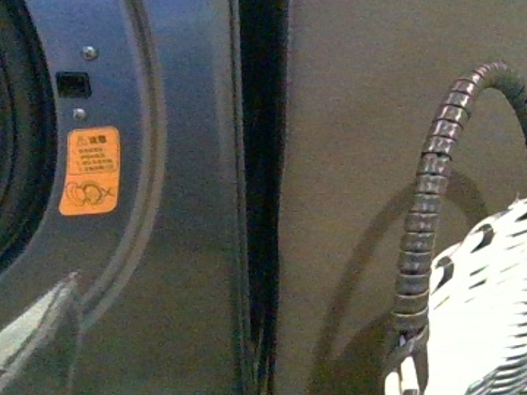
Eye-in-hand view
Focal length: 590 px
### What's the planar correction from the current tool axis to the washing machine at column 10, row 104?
The in-plane displacement from the gripper axis to the washing machine at column 10, row 104 amounts to 5.9 in to the left and 3.0 in down.

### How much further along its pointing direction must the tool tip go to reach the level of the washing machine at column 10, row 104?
Counting only the direction the gripper points, the washing machine is ahead of the jaw tips by 9.4 in.

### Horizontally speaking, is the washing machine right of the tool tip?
Nope

